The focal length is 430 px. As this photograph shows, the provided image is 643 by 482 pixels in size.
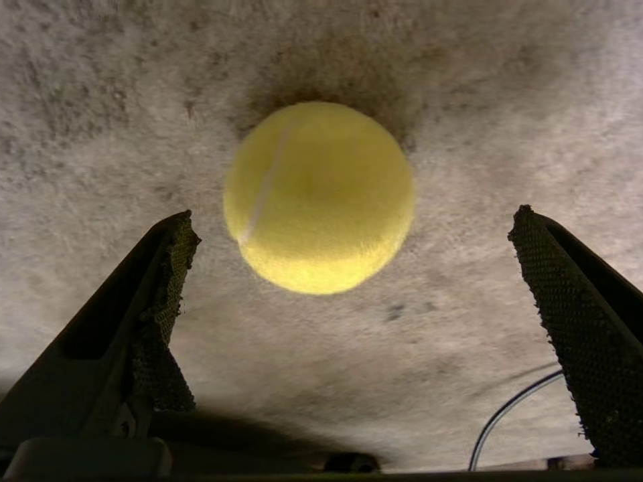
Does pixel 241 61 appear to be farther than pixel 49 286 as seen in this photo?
No

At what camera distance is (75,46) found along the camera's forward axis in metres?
0.137

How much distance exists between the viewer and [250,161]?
13.4cm

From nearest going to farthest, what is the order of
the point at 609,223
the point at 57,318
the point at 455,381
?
the point at 609,223, the point at 57,318, the point at 455,381

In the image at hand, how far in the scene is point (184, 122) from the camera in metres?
0.163

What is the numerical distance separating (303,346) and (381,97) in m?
0.218

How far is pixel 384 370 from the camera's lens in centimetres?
36.8

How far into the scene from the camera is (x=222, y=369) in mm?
363

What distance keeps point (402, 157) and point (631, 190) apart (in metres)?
0.127

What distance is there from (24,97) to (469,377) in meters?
0.373

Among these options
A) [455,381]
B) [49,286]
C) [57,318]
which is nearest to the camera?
[49,286]

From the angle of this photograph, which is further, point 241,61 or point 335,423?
point 335,423

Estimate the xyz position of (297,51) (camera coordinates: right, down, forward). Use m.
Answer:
(-0.008, -0.062, 0.141)

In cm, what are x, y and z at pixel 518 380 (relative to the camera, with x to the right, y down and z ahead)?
(17.7, 12.5, 39.1)

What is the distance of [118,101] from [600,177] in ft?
0.651

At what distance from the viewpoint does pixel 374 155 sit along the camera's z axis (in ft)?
0.435

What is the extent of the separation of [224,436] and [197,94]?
496mm

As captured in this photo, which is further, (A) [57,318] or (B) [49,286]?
(A) [57,318]

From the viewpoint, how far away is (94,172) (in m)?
0.182

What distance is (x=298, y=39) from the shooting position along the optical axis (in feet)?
0.451

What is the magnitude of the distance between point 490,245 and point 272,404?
297mm

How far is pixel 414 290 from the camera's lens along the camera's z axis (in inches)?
10.35

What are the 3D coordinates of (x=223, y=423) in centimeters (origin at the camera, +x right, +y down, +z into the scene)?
(-11.2, 20.8, 49.4)
